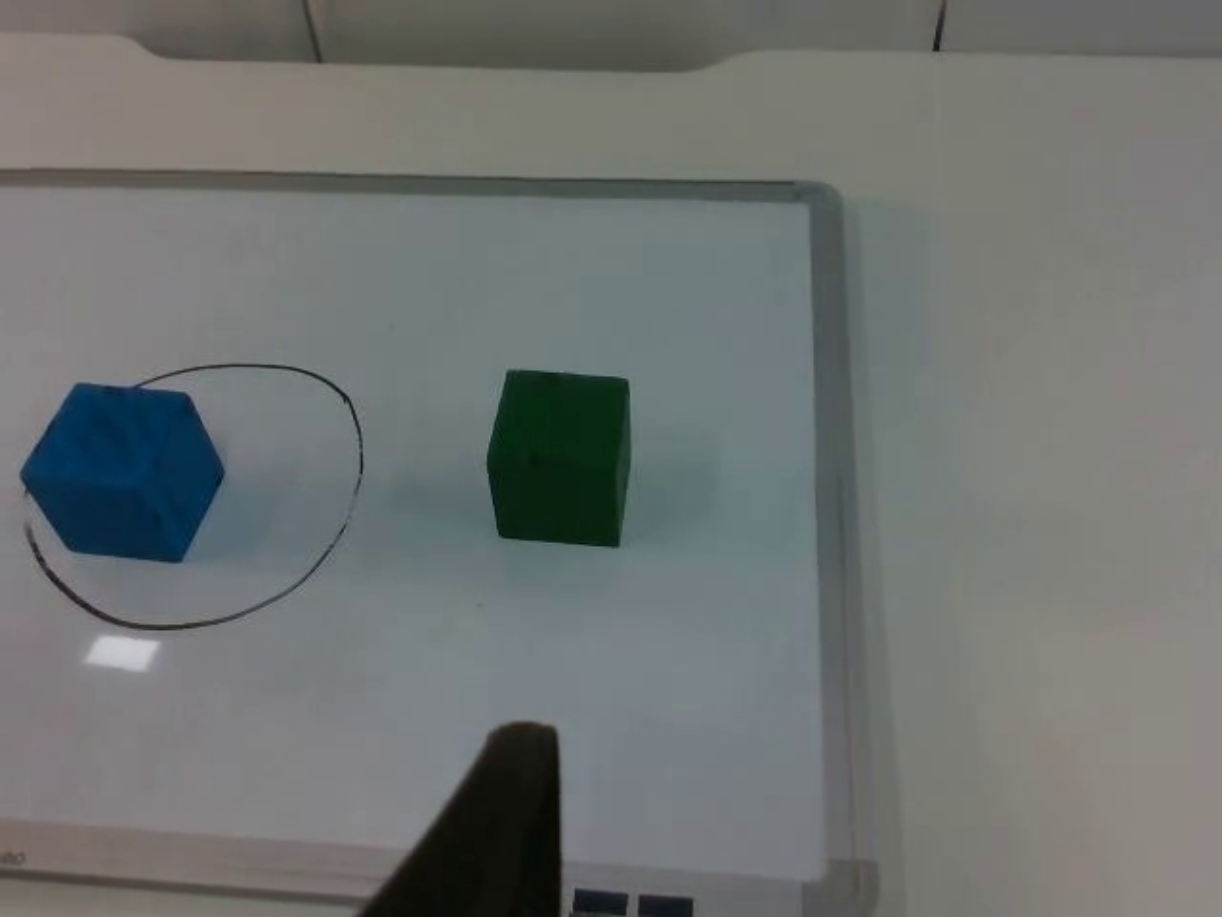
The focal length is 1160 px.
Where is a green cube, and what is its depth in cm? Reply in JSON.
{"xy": [558, 457], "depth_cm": 43.2}
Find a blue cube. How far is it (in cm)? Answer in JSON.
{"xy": [125, 472], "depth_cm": 43.9}
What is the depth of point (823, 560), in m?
0.462
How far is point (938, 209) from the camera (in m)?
0.605
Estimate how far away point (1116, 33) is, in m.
0.698
